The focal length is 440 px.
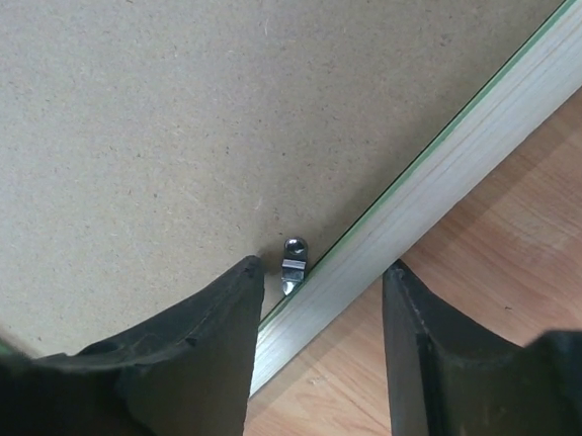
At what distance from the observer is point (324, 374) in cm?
17.9

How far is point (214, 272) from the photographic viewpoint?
162 millimetres

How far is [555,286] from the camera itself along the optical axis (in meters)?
0.13

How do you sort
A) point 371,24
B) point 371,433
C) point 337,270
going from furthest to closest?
1. point 371,433
2. point 337,270
3. point 371,24

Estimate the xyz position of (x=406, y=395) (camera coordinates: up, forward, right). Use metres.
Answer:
(-0.036, 0.087, 0.024)

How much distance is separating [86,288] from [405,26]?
0.15 metres

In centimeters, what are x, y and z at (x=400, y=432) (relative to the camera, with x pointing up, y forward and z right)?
(-4.9, 9.8, 2.5)

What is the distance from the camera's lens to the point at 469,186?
0.11 metres

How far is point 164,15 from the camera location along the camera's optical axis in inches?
5.07

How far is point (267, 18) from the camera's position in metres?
0.12

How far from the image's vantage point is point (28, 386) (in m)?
0.04

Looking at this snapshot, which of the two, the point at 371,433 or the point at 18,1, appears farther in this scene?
the point at 371,433

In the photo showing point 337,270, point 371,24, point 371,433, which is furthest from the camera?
point 371,433

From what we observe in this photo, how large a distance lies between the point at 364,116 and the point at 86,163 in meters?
0.10

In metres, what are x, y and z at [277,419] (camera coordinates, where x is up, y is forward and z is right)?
(-0.091, 0.198, -0.005)

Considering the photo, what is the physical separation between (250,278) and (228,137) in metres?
0.04

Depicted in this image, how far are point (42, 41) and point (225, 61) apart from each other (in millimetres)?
62

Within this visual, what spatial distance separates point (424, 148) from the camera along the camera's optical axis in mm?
121

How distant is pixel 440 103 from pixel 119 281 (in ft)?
0.45

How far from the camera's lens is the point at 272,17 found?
4.74 inches

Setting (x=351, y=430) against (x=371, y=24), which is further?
(x=351, y=430)

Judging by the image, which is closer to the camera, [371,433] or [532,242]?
[532,242]

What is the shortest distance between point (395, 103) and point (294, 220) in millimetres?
49
